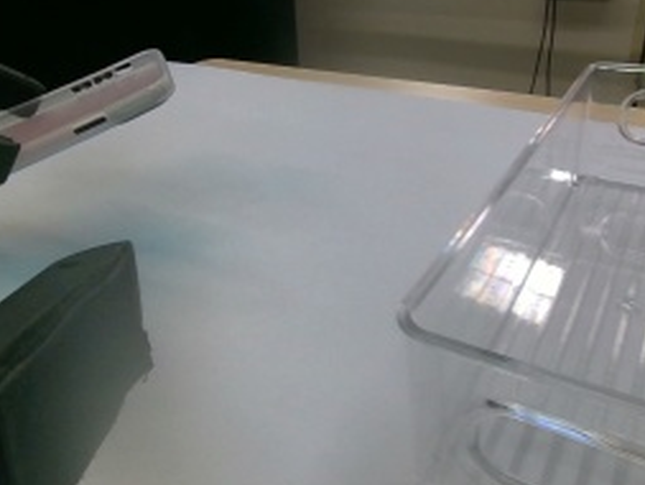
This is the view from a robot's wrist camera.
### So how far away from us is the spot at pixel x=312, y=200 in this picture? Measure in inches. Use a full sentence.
The camera is separated from the spot at pixel x=312, y=200 by 13.9 in.

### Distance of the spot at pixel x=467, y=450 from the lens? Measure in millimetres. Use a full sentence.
Looking through the camera, the spot at pixel x=467, y=450 is about 150 mm away.

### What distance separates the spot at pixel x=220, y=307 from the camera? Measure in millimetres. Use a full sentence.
From where the picture was taken, the spot at pixel x=220, y=307 is about 273 mm away.

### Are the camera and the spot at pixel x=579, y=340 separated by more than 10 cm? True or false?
true

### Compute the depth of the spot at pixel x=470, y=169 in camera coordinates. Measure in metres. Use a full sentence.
The range from the camera to the spot at pixel x=470, y=169 is 0.367 m.

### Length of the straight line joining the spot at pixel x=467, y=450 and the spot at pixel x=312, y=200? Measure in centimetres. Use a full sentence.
The segment joining the spot at pixel x=467, y=450 and the spot at pixel x=312, y=200 has a length of 22.4 cm.

